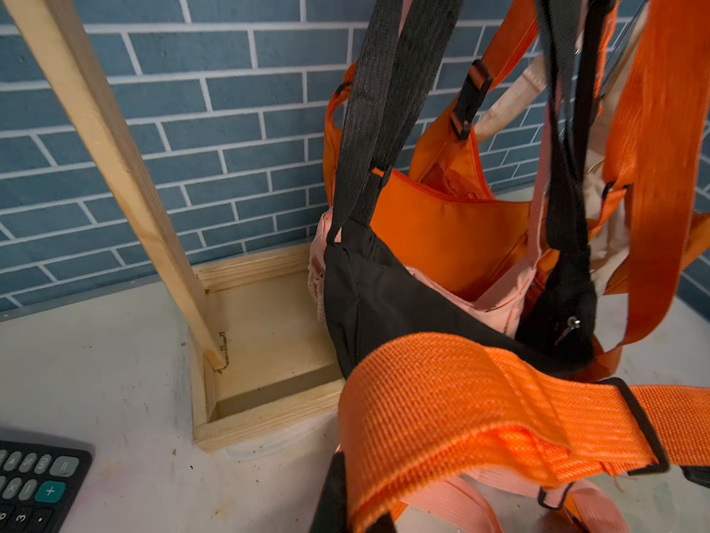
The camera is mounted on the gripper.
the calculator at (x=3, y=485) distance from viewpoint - 0.279m
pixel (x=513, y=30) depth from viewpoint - 0.290m
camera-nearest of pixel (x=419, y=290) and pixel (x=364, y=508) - pixel (x=364, y=508)
